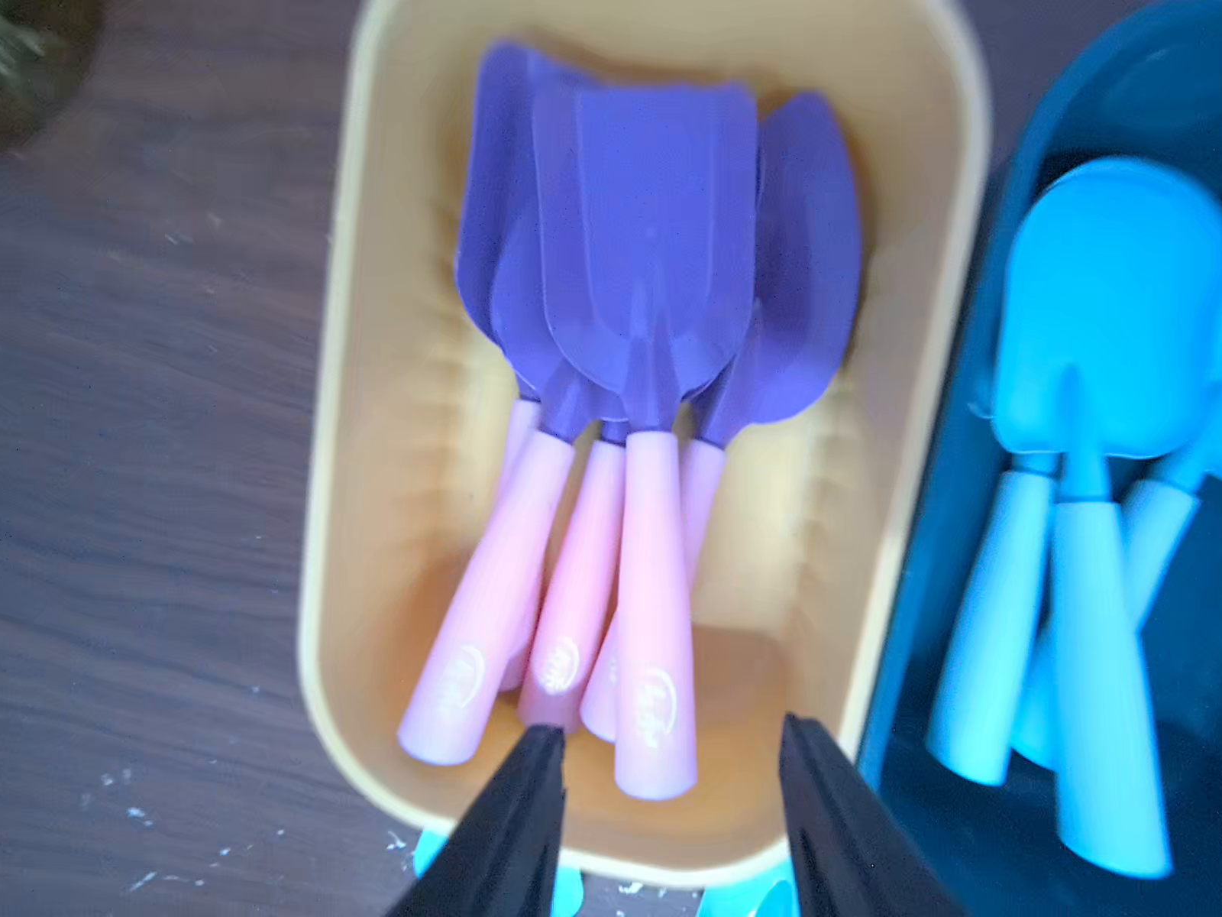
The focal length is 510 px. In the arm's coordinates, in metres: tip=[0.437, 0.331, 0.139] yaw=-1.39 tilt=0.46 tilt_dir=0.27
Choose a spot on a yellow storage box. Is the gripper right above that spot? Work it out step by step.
Yellow storage box: pixel (344, 396)
Spot straight below the gripper: (677, 633)
Offset right in the image ≈ -0.097 m
Offset up in the image ≈ 0.068 m
Image right, in the arm's axes = (cos(yaw), sin(yaw)) = (cos(-1.39), sin(-1.39)) = (0.180, -0.984)
Image up, in the arm's axes = (-sin(yaw), cos(yaw)) = (0.984, 0.180)
Move = offset right * image right + offset up * image up = -0.097 * (0.180, -0.984) + 0.068 * (0.984, 0.180) = (0.049, 0.108) m
Target = tip + move = (0.437, 0.331) + (0.049, 0.108) = (0.486, 0.439) m
Distance to move = sqrt(0.049^2 + 0.108^2) = 0.119 m
Lined up (within 0.02 m)? 0.119 >= 0.02, so no
